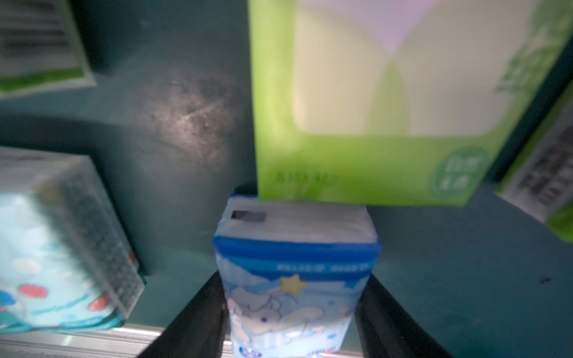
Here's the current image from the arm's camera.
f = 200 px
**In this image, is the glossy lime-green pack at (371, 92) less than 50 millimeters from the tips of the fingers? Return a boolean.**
False

